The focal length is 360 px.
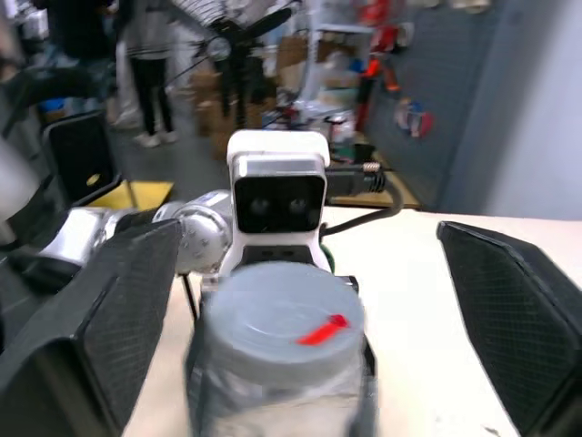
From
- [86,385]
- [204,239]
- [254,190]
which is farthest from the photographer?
[204,239]

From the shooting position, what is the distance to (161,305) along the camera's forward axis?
8.5 cm

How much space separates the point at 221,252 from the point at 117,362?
0.707 feet

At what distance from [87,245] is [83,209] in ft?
0.133

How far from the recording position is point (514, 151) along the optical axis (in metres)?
0.946

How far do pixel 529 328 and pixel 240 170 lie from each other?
0.122m

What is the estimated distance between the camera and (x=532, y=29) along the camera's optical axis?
2.792 feet

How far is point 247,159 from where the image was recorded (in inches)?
6.49

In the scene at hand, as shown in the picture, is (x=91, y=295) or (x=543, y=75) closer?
(x=91, y=295)

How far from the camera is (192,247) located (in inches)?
10.97

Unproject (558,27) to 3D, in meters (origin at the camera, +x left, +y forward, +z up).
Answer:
(-0.631, 0.820, 0.445)

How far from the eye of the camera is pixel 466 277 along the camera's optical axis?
88mm

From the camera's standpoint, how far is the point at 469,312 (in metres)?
0.086

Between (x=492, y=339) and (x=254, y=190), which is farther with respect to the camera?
(x=254, y=190)

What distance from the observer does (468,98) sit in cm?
94.8

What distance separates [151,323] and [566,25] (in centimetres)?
109.7

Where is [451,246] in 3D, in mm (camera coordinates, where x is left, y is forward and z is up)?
(-44, 95, -7)

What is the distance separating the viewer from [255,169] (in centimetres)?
16.0

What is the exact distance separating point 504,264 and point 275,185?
106mm

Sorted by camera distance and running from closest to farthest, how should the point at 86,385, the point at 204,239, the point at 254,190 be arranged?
the point at 86,385 → the point at 254,190 → the point at 204,239

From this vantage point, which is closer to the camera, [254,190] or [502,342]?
[502,342]

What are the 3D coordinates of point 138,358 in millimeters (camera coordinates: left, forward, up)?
(30, 71, -28)
